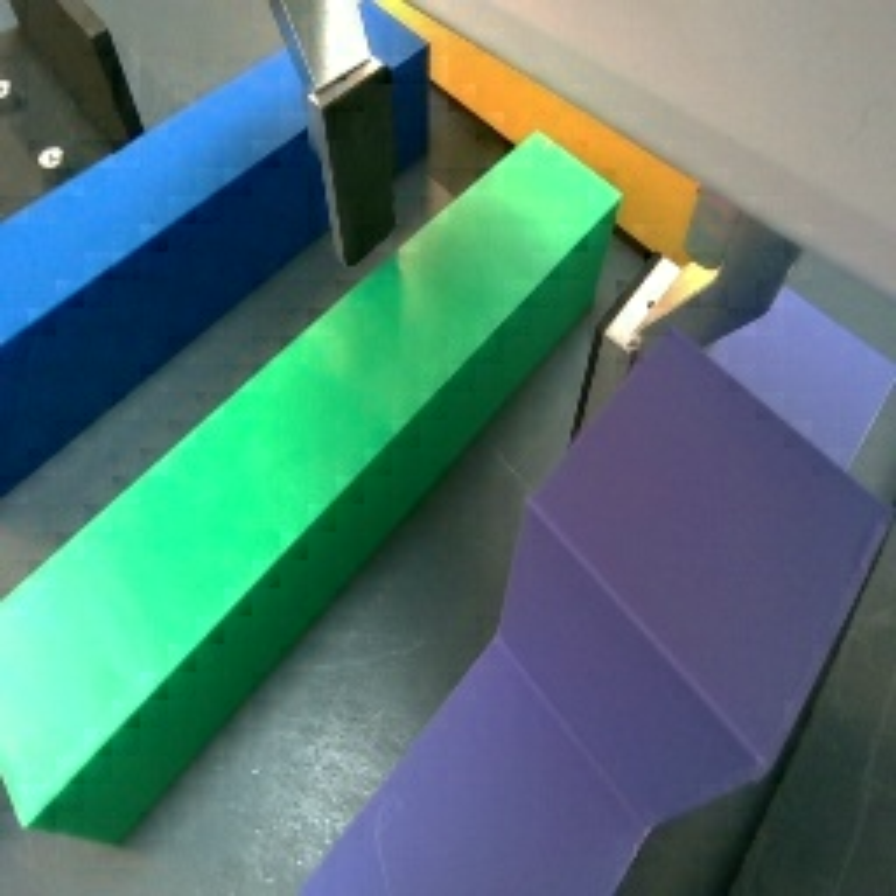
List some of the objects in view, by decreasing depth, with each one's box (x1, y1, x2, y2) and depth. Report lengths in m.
- blue rectangular block: [0, 4, 427, 494]; 0.165 m
- green rectangular block: [0, 136, 620, 840]; 0.117 m
- purple plastic bridge: [304, 336, 889, 896]; 0.057 m

